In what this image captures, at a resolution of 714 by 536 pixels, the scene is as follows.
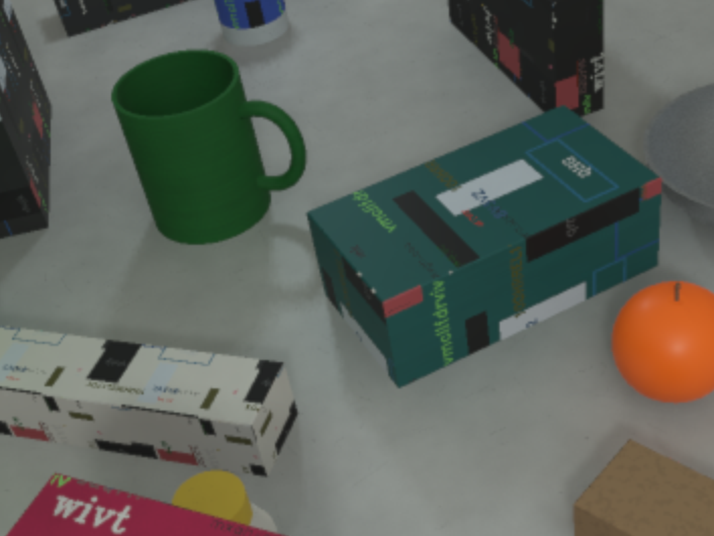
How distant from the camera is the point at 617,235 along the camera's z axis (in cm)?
62.0

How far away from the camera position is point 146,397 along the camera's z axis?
1.880ft

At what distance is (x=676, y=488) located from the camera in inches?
18.93

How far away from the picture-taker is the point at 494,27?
0.825m

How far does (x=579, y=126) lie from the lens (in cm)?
66.0

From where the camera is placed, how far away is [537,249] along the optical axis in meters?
0.596
